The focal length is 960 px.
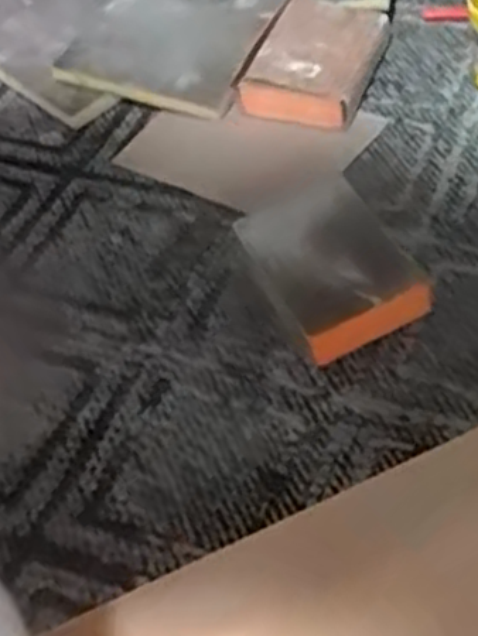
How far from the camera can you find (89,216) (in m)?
0.60

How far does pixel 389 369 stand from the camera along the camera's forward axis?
48.3cm

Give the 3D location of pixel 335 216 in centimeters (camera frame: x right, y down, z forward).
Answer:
(5.3, -5.5, 52.3)

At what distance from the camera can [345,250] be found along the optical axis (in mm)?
501

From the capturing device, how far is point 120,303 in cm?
54.7

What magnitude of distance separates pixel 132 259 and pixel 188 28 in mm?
195

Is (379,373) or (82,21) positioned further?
(82,21)

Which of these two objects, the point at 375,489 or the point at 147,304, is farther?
the point at 147,304

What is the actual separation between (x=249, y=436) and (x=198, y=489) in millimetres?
35

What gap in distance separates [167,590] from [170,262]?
209mm

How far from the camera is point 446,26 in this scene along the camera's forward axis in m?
0.67

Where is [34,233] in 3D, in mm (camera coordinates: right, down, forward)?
(-119, -51, 592)

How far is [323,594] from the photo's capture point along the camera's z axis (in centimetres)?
39.1

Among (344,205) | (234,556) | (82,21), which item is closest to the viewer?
(234,556)

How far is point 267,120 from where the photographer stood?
0.62m

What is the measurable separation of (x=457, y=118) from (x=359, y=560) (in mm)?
321

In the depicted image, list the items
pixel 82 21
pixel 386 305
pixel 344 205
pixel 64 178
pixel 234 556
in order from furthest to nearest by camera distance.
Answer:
pixel 82 21, pixel 64 178, pixel 344 205, pixel 386 305, pixel 234 556

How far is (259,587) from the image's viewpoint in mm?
400

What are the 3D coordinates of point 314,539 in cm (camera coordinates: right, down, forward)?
(3.2, 9.2, 40.7)

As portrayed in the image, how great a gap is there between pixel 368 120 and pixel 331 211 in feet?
0.39

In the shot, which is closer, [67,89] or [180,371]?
[180,371]

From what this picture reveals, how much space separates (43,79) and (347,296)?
301 millimetres

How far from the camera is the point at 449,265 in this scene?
1.714 feet
